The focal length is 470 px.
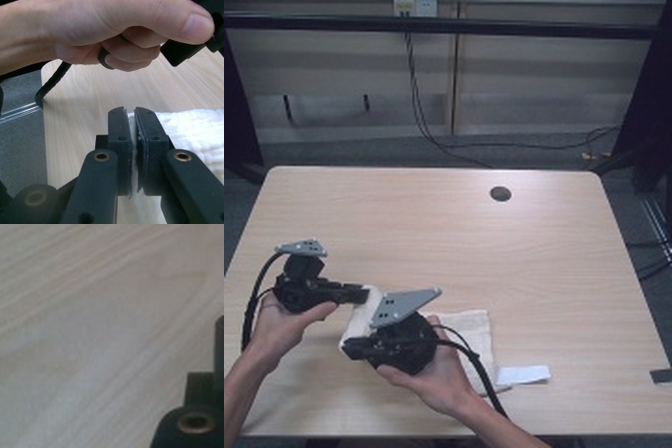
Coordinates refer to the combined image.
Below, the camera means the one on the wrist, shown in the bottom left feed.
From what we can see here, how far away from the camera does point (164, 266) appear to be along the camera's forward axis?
0.228 meters

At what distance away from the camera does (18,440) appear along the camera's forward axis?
180mm

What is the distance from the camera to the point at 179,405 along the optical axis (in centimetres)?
19.3

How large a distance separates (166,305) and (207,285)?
0.025m

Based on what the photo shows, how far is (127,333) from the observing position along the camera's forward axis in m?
0.207

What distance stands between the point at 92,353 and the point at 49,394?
0.95 inches

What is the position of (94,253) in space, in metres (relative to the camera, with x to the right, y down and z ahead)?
(-0.007, -0.038, 0.225)

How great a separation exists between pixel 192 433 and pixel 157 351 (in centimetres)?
13.8

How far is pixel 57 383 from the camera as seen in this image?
0.631 feet

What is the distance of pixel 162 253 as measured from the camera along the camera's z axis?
0.232 meters

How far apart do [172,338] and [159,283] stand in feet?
0.096

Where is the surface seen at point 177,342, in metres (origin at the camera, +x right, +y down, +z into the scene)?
(0.029, 0.003, 0.209)

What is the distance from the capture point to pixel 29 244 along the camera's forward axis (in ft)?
0.727

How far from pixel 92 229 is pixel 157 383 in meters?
0.083

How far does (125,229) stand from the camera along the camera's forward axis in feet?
0.771

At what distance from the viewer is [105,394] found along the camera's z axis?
0.631 ft

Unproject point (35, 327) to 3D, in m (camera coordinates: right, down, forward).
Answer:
(-0.029, -0.004, 0.202)
